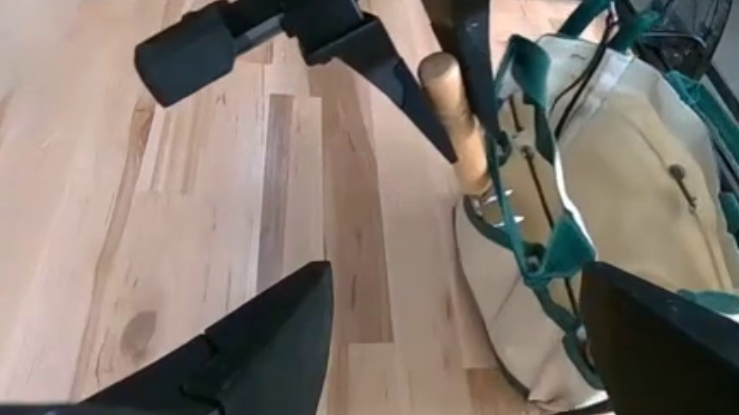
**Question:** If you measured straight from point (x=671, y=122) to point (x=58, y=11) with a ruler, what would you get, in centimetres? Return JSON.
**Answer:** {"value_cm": 50.9}

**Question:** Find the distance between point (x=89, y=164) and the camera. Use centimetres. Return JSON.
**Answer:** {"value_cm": 40.9}

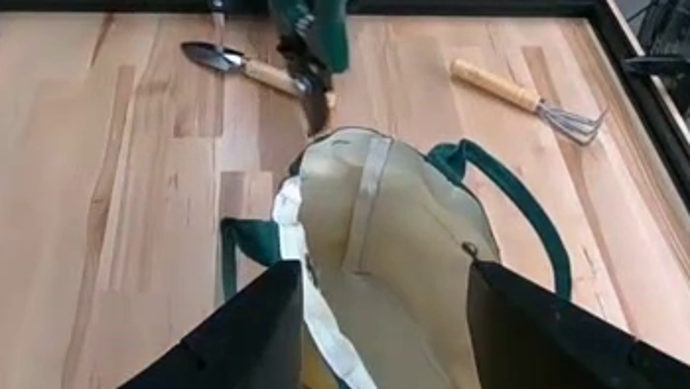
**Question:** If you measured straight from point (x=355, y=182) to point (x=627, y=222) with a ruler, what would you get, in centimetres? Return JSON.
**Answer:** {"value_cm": 28.0}

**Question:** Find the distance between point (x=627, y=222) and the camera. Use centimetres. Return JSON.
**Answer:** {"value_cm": 54.8}

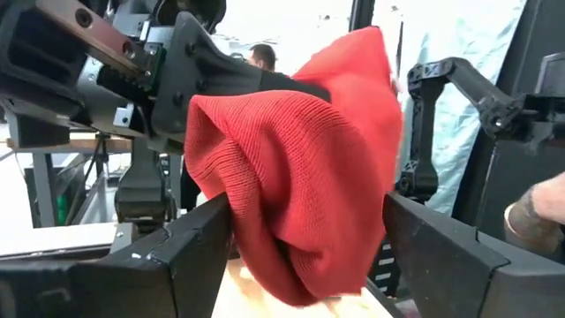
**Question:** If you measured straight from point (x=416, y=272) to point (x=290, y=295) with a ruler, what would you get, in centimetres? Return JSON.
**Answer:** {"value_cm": 4.7}

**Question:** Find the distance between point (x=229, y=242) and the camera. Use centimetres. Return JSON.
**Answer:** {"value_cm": 9.9}

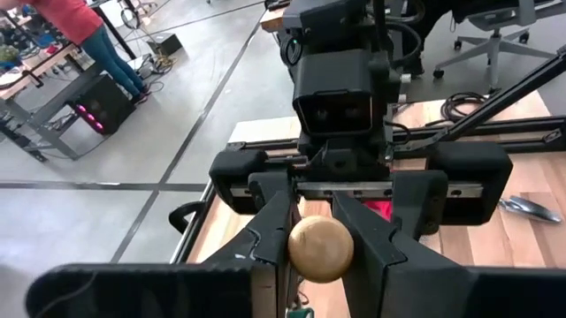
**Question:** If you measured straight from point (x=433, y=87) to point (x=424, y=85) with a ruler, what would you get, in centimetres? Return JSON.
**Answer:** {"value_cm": 7.2}

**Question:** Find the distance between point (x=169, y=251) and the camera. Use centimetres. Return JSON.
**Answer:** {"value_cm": 174.2}

